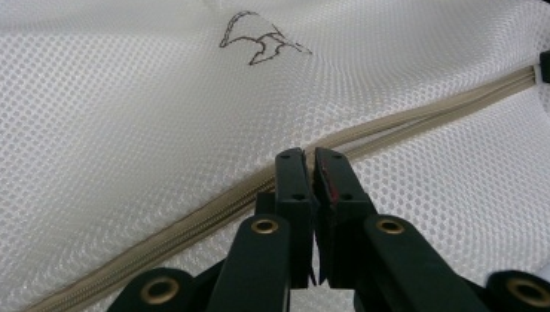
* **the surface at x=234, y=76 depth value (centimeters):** 20.7
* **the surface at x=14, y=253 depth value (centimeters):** 13.3
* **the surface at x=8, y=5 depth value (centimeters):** 22.0
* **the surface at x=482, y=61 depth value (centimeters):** 20.0
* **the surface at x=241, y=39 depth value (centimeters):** 22.6
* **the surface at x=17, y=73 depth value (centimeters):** 18.3
